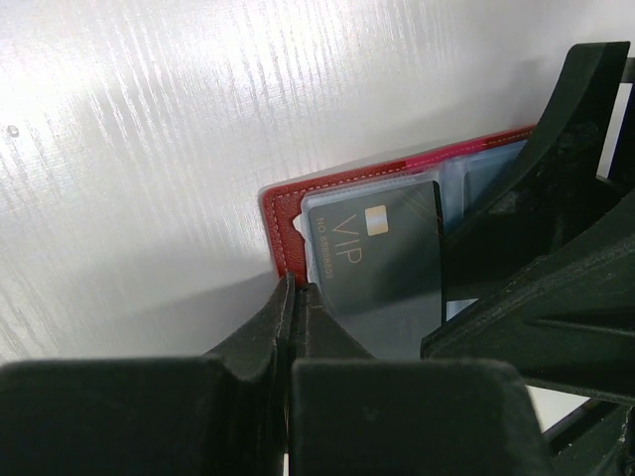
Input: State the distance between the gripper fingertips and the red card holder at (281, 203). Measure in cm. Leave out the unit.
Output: 3.5
